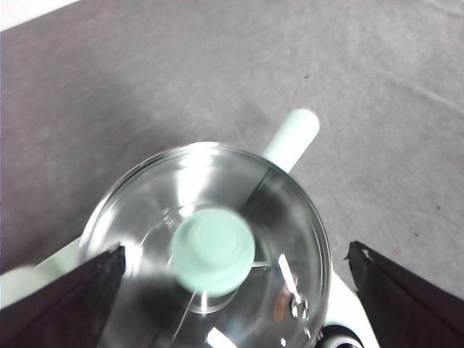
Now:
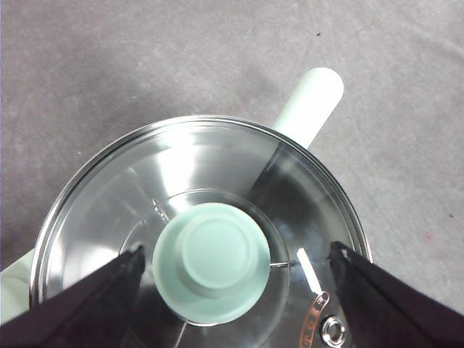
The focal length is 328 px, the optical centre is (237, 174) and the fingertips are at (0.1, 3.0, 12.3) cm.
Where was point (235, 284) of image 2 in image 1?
[229, 264]
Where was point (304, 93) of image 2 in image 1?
[288, 129]
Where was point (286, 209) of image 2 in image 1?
[271, 220]
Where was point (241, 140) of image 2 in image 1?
[238, 164]
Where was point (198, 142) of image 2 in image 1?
[203, 165]
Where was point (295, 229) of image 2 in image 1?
[278, 236]
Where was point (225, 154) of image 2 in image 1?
[225, 175]
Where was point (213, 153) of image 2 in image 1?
[215, 174]
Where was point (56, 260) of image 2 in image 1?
[95, 250]
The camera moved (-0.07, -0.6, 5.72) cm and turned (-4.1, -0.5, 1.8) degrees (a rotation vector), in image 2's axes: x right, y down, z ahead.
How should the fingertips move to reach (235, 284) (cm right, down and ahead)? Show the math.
Same point in image 1: (229, 264)
Lens distortion: small
Corrected for the turn = (229, 264) rotated by (4.1, 0.5, -1.8) degrees = (234, 239)
Disparity in y = 239 − 284 = -45 px
Pixels from centre = 239 − 174 = 65 px
Depth = (focal length × move down − pixels from centre × move ahead) ÷ disparity = (328 × (-0.6) − 65 × 5.72) ÷ (-45) = (-196.8 − 371.8) ÷ (-45) = -568.6 ÷ (-45) = 12.6 cm
Right of the camera = (x − centre x) × depth ÷ focal length = (235 − 237) × 12.6 ÷ 328 = -0.1 cm
Down from the camera = (y − centre y) × depth ÷ focal length = (284 − 174) × 12.6 ÷ 328 = 4.2 cm
Offset = (right, down, depth) − fingertips = (-0.1, 4.2, 12.6) − (0.1, 3.0, 12.3) = (-0.2, 1.2, 0.3) cm
Between the fingers? maybe
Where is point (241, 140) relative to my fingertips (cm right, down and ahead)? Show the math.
Same point in image 1: (238, 164)
Lens distortion: small
Corrected for the turn = (238, 164) rotated by (4.1, 0.5, -1.8) degrees = (240, 140)
Disparity in x = 240 − 241 = -1 px, too small to triangulate
Estimated depth ≈ 17.8 cm
Right of the camera = (x − centre x) × depth ÷ focal length = (241 − 237) × 17.8 ÷ 328 = 0.2 cm
Down from the camera = (y − centre y) × depth ÷ focal length = (140 − 174) × 17.8 ÷ 328 = -1.8 cm
Offset = (right, down, depth) − fingertips = (0.2, -1.8, 17.8) − (0.1, 3.0, 12.3) = (0.1, -4.8, 5.5) cm
Between the fingers? no
